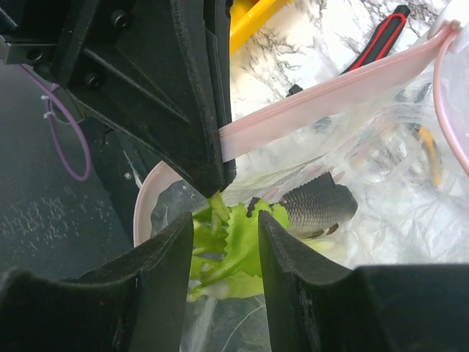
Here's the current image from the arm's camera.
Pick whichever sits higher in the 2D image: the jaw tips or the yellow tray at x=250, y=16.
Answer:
The yellow tray at x=250, y=16.
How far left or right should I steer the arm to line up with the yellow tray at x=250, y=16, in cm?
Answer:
Right by 3 centimetres.
